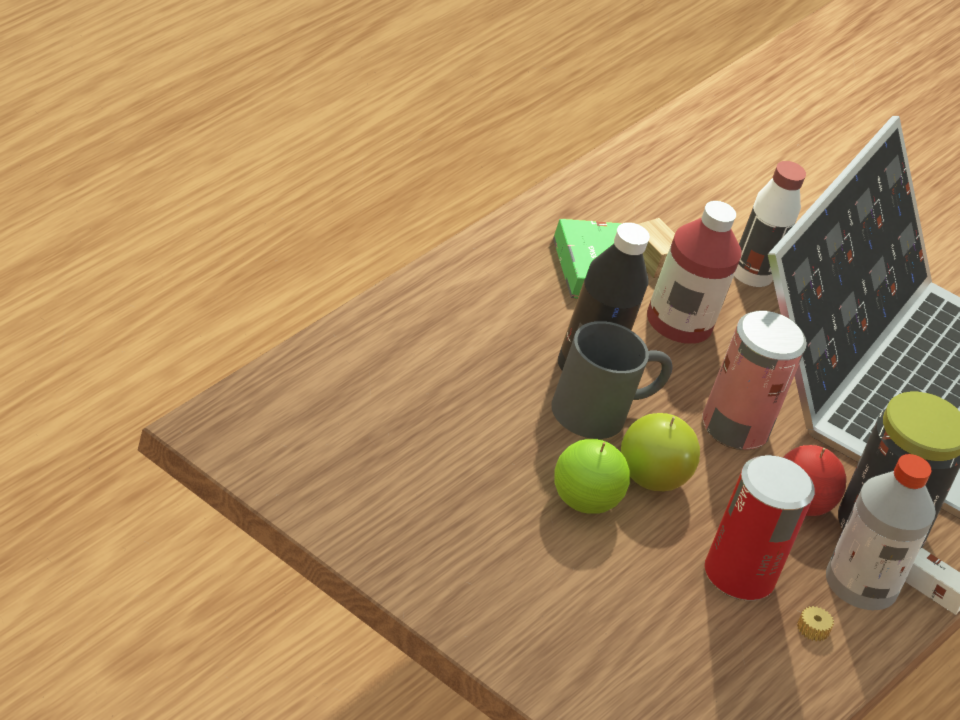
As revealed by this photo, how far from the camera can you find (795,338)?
2916 mm

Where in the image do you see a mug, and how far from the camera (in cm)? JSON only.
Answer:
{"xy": [604, 379], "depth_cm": 288.5}

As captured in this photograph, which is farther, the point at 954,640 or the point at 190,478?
the point at 954,640

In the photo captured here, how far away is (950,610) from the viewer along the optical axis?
2871mm

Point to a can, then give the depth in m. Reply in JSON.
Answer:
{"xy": [759, 527], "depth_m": 2.756}

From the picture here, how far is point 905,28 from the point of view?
3594mm

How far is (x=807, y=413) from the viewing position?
2.997 meters

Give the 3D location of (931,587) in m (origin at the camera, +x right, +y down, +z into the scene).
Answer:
(0.406, 0.205, 2.872)

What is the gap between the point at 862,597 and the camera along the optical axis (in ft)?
9.312

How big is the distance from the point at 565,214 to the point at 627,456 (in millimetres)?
388

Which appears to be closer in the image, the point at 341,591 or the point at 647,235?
the point at 341,591

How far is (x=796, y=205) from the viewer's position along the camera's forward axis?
10.205 ft

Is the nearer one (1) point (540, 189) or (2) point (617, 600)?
(2) point (617, 600)

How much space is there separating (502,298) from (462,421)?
0.191 meters

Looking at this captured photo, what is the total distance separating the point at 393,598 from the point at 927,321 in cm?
73.1

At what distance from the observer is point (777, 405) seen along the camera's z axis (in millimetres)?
2941

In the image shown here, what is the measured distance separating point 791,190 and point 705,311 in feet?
0.508

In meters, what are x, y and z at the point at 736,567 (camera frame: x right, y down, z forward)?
(0.224, 0.181, 2.790)

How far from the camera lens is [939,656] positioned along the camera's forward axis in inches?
147.92
